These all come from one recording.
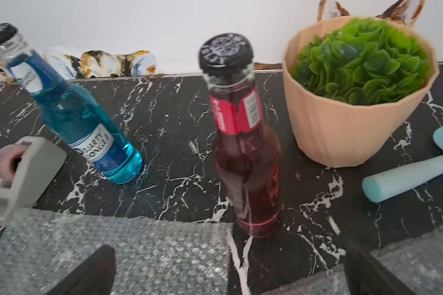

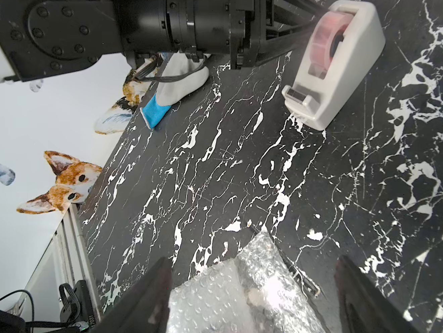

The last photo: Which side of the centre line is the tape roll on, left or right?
right

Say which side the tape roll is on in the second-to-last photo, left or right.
left

